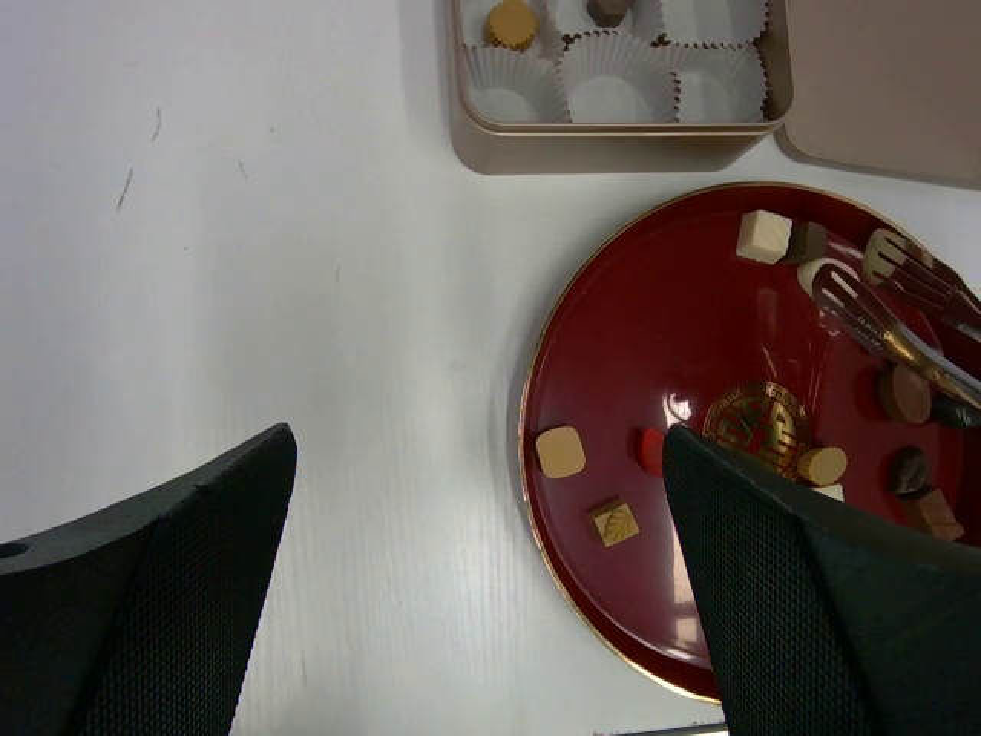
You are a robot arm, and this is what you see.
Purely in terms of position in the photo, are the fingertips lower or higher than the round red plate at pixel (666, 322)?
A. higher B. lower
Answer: B
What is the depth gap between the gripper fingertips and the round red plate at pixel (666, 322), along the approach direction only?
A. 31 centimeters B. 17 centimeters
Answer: B
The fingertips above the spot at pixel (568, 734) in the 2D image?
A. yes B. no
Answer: A
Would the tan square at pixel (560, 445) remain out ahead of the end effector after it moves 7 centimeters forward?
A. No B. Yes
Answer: B
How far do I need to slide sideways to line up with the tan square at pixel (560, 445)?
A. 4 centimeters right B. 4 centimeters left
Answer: A
